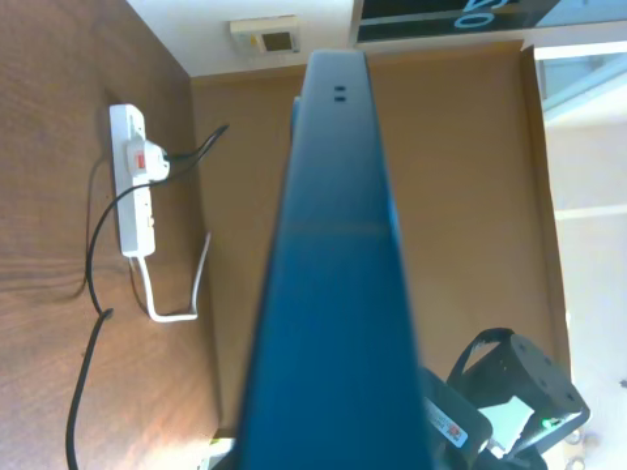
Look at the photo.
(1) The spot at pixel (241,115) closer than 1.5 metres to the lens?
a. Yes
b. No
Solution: a.
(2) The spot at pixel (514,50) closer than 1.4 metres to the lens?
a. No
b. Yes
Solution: b.
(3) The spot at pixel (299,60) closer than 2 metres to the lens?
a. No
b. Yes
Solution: b.
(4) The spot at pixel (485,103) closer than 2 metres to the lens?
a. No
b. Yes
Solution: b.
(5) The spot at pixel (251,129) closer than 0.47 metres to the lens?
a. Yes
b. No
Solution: b.
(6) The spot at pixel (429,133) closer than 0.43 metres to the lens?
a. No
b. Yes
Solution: a.
